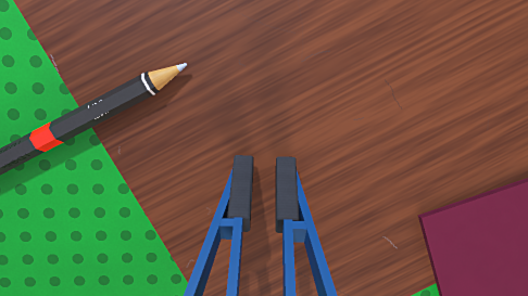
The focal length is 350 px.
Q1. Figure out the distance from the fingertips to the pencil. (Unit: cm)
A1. 8.0 centimetres

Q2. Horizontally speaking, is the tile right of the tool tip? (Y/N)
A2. Y

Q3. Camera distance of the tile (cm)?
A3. 15.4 centimetres

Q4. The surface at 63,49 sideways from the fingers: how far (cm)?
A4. left: 7.6 centimetres

